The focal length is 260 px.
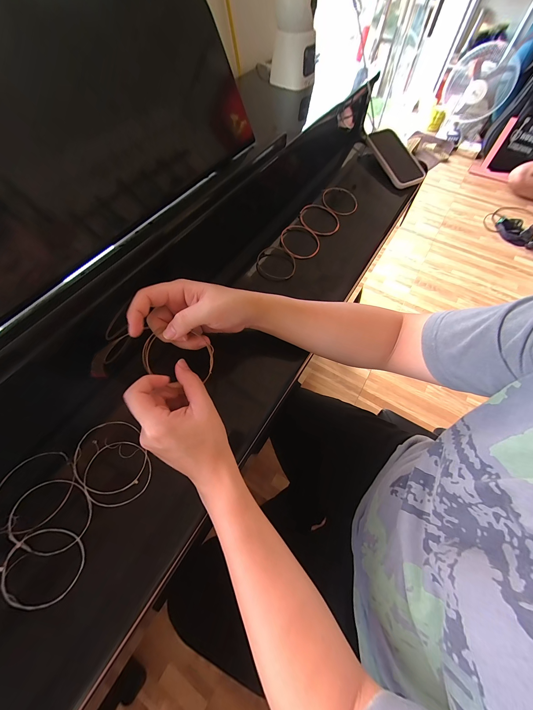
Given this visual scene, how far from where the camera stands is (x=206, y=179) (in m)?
0.34

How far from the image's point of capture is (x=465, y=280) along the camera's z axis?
1.41m

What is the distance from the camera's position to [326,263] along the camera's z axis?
448 mm

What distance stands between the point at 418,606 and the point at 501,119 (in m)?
2.73

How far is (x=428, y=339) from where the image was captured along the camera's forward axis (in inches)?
12.18

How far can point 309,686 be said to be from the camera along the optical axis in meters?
0.20

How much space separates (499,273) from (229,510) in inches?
74.38

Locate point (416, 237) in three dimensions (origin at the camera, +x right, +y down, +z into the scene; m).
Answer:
(0.896, -0.705, 1.530)

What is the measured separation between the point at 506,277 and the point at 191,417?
6.238 feet

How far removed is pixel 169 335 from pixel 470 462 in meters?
0.32

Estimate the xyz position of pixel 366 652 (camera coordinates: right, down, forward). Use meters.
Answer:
(0.127, 0.380, 0.327)

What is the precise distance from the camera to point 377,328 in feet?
1.11

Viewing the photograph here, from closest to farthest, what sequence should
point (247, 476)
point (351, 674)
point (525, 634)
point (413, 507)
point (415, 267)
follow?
1. point (525, 634)
2. point (351, 674)
3. point (413, 507)
4. point (247, 476)
5. point (415, 267)

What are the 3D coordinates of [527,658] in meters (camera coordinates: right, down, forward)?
(0.151, 0.176, 0.149)

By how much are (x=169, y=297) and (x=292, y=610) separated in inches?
12.07

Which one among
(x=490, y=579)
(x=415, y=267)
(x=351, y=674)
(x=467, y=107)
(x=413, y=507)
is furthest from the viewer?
(x=467, y=107)

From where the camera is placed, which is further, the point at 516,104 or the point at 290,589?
the point at 516,104

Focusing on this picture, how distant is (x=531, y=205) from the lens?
164.8cm

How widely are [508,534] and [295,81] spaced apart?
27.52 inches

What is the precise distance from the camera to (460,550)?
0.743 feet

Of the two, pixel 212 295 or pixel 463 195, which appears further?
pixel 463 195

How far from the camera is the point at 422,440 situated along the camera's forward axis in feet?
1.57

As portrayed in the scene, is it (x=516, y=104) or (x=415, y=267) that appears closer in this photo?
(x=415, y=267)
